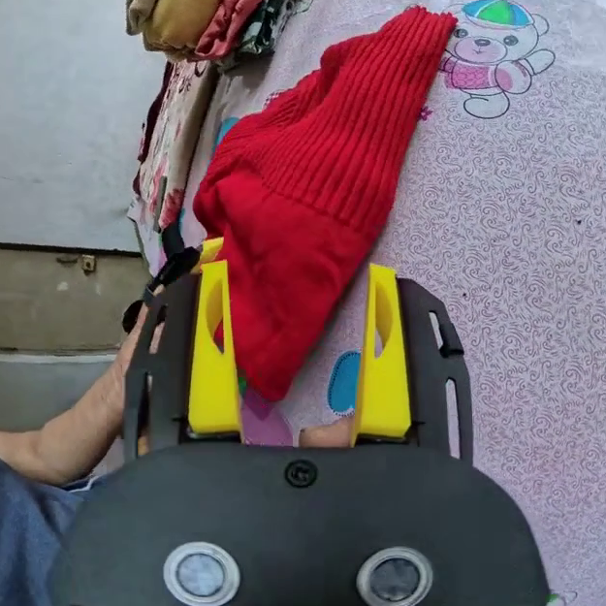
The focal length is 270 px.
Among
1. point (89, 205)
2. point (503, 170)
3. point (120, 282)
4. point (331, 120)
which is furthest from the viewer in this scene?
point (120, 282)

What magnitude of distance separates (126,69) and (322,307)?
240.5 centimetres

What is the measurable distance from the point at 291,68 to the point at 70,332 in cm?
276.7

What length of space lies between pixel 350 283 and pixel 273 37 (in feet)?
1.904

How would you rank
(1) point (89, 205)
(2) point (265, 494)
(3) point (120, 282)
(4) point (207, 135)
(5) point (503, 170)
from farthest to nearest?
(3) point (120, 282) > (1) point (89, 205) > (4) point (207, 135) > (5) point (503, 170) > (2) point (265, 494)

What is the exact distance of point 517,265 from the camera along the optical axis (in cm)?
18.2

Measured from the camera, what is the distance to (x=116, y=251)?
2184 mm

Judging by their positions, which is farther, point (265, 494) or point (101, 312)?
point (101, 312)

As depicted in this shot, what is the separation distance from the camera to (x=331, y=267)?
0.267 meters

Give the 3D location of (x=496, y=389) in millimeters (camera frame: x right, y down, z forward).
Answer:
(164, 78, 195)

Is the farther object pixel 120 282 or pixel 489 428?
pixel 120 282

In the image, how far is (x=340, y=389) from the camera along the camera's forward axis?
1.068 feet

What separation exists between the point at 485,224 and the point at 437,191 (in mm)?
57

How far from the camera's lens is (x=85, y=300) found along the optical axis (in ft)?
6.769

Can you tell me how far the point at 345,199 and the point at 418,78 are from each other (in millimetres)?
161

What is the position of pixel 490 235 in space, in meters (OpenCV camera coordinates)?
(0.162, -0.053, 0.197)

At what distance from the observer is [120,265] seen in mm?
2258

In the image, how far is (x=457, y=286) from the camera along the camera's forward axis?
223 millimetres

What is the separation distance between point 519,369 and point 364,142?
9.97 inches

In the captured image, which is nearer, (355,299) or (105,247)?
(355,299)

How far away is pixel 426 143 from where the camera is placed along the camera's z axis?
0.752ft

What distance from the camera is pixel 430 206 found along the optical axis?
9.27 inches

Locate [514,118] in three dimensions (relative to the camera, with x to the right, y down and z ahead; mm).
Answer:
(193, -154, 162)
